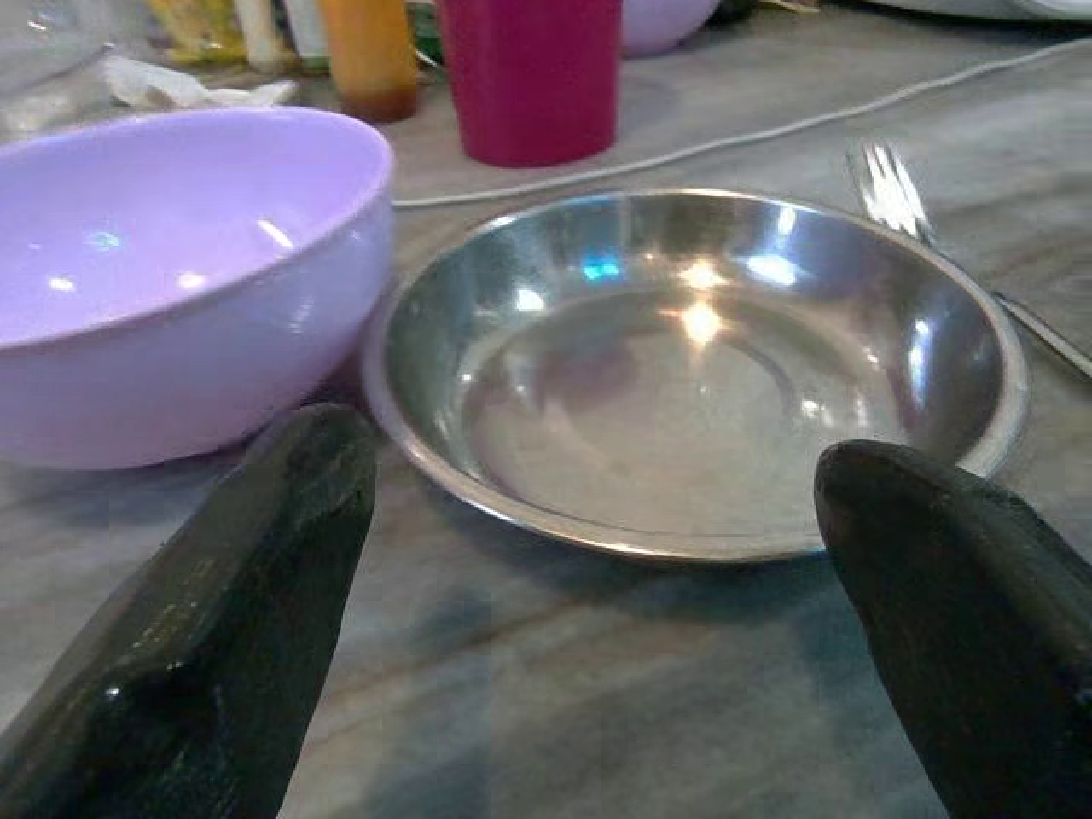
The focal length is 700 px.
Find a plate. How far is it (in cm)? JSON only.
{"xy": [702, 376], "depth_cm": 20.3}
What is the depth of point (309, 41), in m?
0.45
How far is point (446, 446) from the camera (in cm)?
17.1
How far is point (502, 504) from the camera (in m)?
0.13
